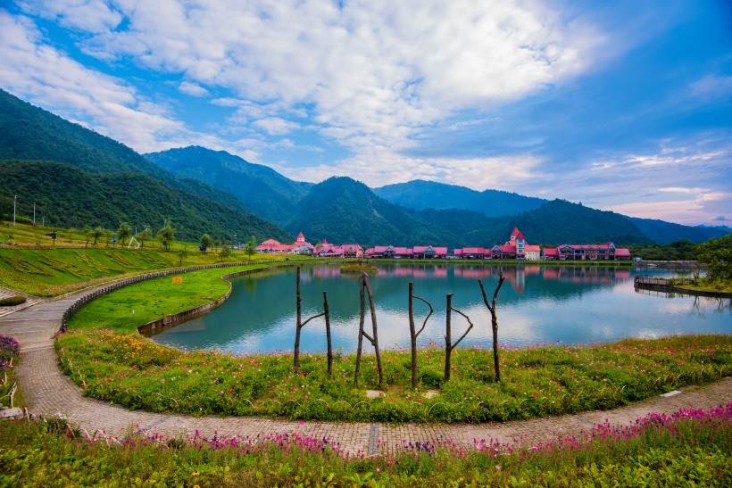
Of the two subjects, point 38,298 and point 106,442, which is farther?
point 38,298

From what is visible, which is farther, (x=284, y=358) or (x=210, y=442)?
(x=284, y=358)

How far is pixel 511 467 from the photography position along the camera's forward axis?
5648mm

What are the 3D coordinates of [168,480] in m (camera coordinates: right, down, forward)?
(-3.08, 3.69, 5.35)

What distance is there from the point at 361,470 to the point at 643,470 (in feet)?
14.2

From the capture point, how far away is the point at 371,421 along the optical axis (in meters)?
8.68

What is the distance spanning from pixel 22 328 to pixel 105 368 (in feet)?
35.6

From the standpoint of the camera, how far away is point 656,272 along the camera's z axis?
78688mm

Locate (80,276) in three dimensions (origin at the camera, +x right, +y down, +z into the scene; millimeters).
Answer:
(-35835, 4038, 43156)

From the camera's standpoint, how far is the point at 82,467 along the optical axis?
5445 mm

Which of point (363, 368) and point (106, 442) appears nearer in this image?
point (106, 442)

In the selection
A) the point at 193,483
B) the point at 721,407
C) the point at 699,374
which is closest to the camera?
the point at 193,483

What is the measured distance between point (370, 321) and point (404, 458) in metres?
21.5

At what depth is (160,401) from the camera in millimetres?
9492

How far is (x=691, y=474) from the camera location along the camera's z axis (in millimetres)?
4816

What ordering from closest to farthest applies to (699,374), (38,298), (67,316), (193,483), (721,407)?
(193,483)
(721,407)
(699,374)
(67,316)
(38,298)

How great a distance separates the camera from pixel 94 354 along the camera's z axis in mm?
13141

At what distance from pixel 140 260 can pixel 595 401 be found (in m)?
71.3

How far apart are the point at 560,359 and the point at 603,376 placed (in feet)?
6.04

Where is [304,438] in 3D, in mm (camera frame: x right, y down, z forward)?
(-1327, 4223, 7453)

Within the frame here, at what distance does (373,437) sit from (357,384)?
2724 millimetres

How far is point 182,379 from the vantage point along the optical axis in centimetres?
1082

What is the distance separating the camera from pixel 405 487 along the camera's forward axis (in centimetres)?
516
